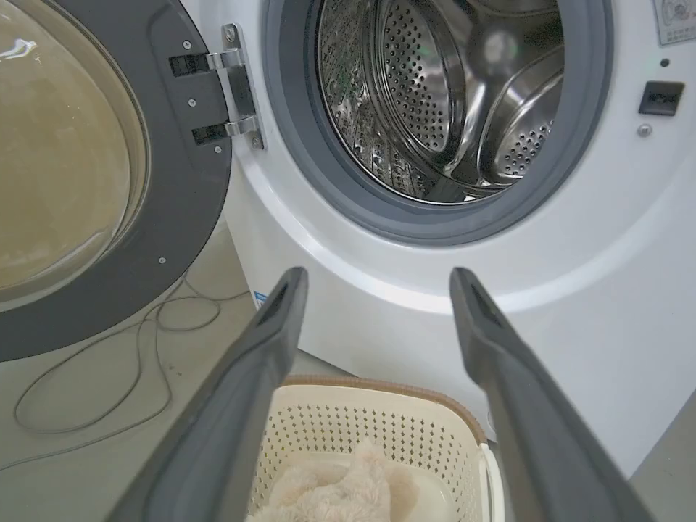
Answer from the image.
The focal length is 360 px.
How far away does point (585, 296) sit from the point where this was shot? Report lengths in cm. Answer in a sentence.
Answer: From the lens, point (585, 296) is about 30.3 centimetres away.
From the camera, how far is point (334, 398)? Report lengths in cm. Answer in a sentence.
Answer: Point (334, 398) is at a depth of 47.1 centimetres.
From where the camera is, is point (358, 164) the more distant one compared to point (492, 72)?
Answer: no
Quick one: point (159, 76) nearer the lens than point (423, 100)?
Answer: yes
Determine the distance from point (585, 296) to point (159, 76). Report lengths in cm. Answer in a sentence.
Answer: Between point (585, 296) and point (159, 76), the distance is 46.7 centimetres.
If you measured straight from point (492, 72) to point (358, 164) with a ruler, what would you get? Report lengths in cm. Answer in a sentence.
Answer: The real-world distance between point (492, 72) and point (358, 164) is approximately 31.6 centimetres.
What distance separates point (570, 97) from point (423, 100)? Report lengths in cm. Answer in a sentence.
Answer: The direct distance between point (570, 97) and point (423, 100) works out to 48.1 centimetres.
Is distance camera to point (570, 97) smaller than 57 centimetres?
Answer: yes
